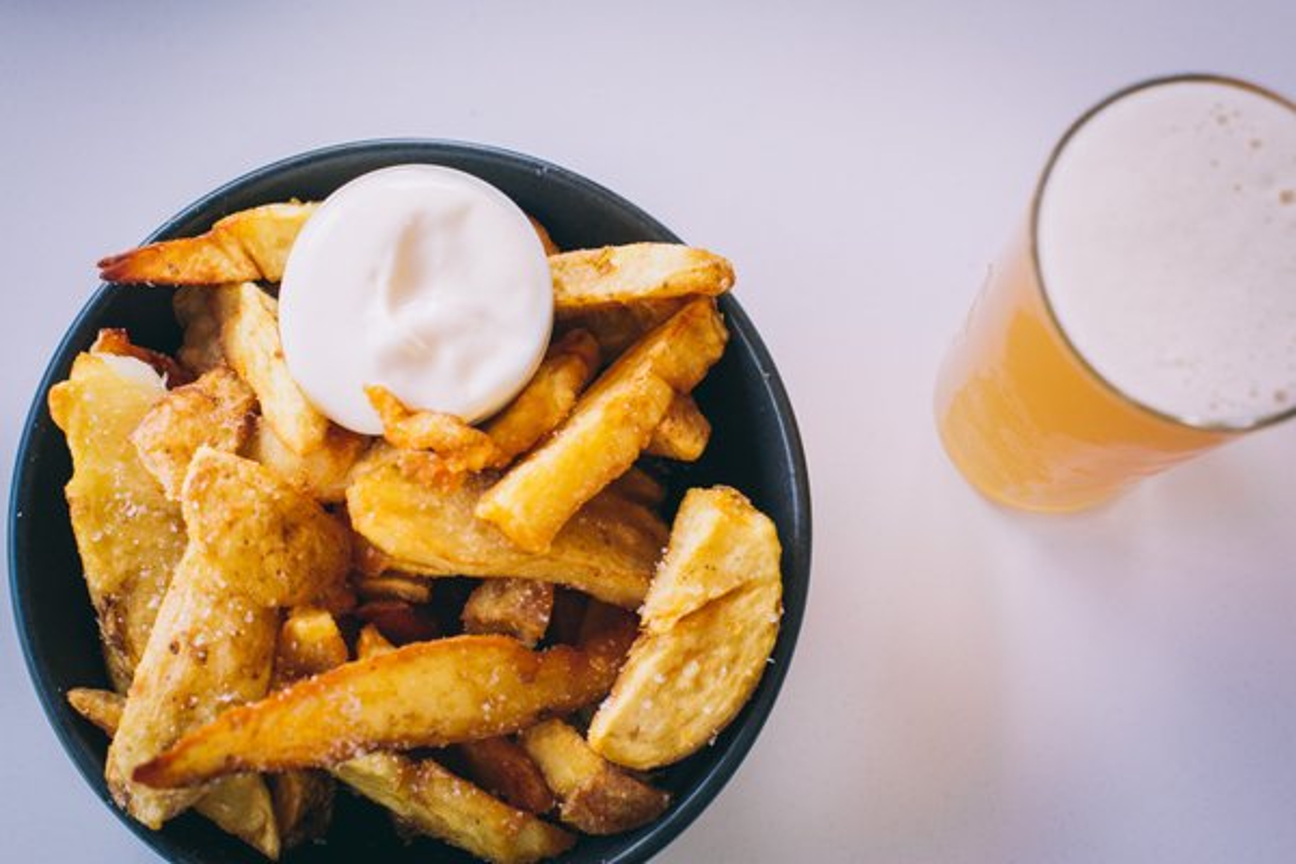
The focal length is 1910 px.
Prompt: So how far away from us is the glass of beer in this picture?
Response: approx. 0.399 meters

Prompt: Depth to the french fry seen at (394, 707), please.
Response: approx. 0.390 meters

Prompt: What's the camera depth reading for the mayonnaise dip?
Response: approx. 0.416 meters

